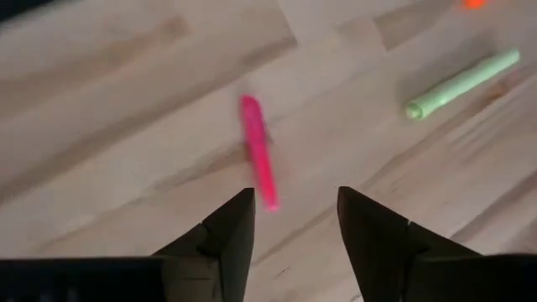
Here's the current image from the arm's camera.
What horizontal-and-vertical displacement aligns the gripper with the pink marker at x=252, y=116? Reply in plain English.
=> 1.1 in left and 0.3 in up.
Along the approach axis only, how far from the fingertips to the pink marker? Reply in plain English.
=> Looks like 4.4 in.
